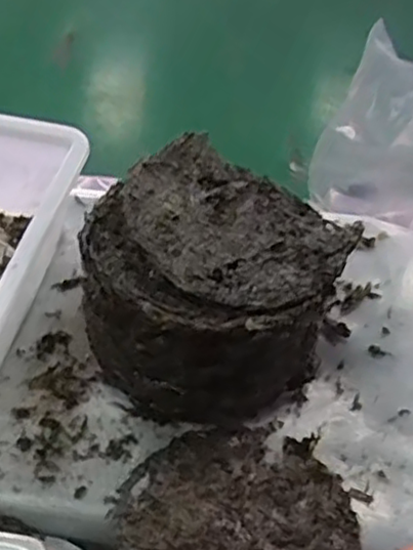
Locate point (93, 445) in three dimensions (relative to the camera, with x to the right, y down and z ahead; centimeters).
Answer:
(-9.5, 14.4, 61.2)

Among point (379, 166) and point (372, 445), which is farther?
point (379, 166)

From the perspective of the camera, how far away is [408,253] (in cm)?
75.6

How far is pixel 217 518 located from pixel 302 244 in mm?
228

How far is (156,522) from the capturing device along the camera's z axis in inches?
20.89

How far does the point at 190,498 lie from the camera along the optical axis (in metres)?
0.554

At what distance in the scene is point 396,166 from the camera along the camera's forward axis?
4.137ft

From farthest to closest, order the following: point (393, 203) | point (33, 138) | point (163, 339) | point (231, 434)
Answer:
1. point (393, 203)
2. point (33, 138)
3. point (231, 434)
4. point (163, 339)

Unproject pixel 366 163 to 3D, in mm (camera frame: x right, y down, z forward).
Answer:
(293, -205, 1322)

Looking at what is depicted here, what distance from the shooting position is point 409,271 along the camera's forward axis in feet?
2.418

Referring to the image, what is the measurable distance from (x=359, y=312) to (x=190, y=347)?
22.5 centimetres

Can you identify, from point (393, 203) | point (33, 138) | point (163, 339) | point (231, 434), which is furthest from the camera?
point (393, 203)

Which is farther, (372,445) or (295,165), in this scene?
(295,165)

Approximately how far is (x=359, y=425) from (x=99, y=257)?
27.6cm

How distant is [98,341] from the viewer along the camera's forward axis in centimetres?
61.8

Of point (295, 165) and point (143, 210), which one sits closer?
point (143, 210)

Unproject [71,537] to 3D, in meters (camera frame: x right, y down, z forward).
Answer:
(-0.109, 0.212, 0.583)

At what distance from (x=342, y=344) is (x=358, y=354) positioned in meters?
0.017

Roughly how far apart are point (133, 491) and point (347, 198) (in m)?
0.848

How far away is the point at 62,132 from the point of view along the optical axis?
0.686 meters

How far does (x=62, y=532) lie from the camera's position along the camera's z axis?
58.1 cm

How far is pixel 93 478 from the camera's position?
59.1 cm

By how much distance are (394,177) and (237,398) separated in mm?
842
